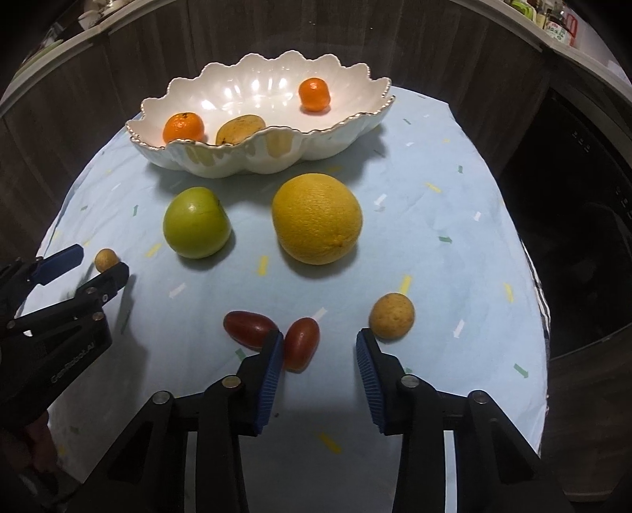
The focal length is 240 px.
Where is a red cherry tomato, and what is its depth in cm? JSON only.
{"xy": [301, 349], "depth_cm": 12.5}
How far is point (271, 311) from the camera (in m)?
0.146
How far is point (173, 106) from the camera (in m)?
0.215
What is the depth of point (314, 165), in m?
0.212
